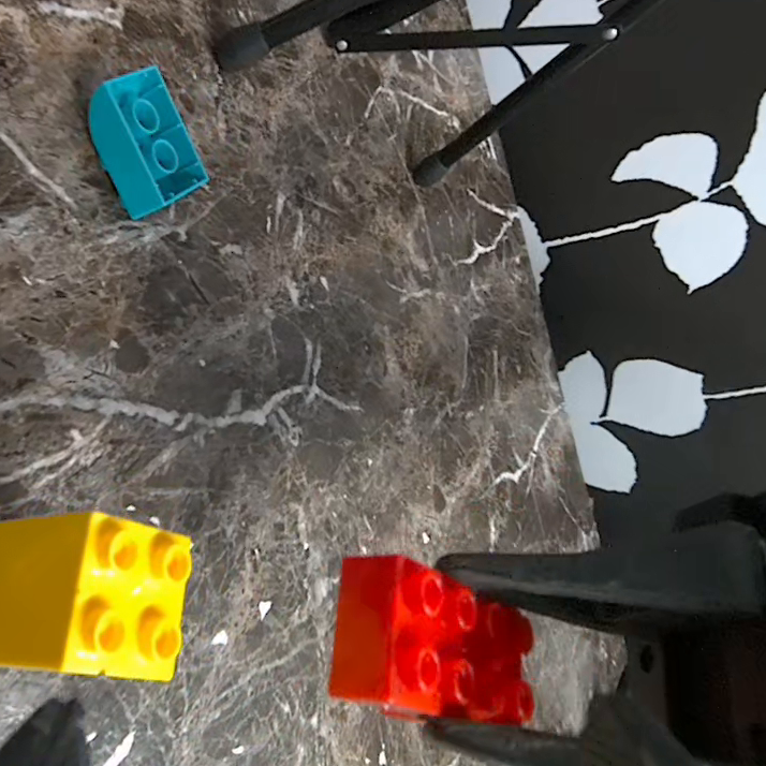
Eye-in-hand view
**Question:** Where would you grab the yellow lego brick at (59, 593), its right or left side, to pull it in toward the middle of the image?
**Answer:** right

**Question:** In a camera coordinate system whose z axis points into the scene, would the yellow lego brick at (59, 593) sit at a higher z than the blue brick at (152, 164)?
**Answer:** no

